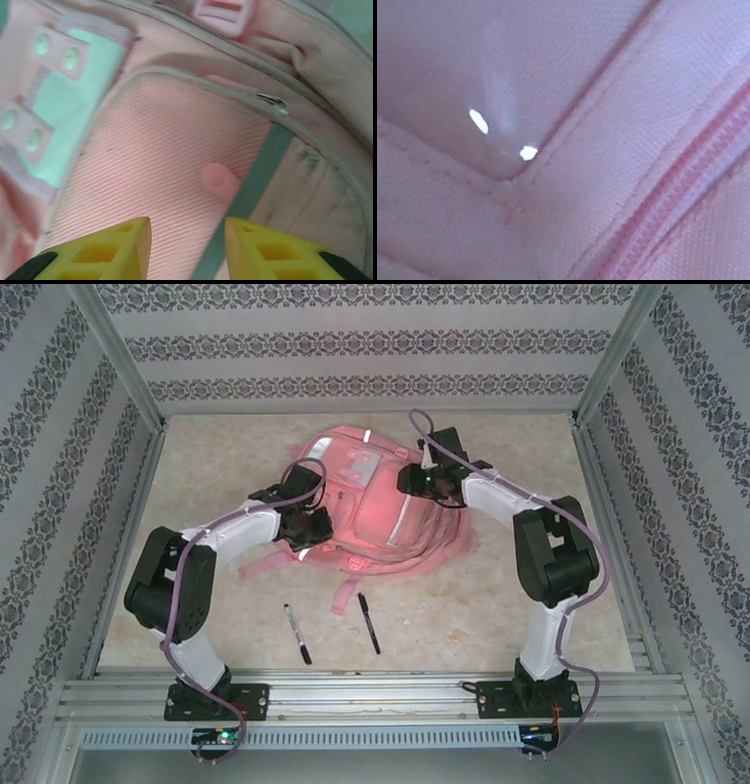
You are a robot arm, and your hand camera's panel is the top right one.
The range from the camera to the zip @ (735, 125) is 9.5 cm.
Seen from the camera, point (651, 232) lies at a depth of 9.8 cm.
From the lens, point (513, 243) is about 9.2 cm away.
Point (580, 44) sits 8.9 cm from the camera.
Point (461, 213) lies at roughly 8.8 cm from the camera.
Relative to the camera, point (520, 36) sits at a depth of 8.6 cm.
The segment joining the zip @ (735, 125) and point (520, 36) has a length of 4.1 cm.
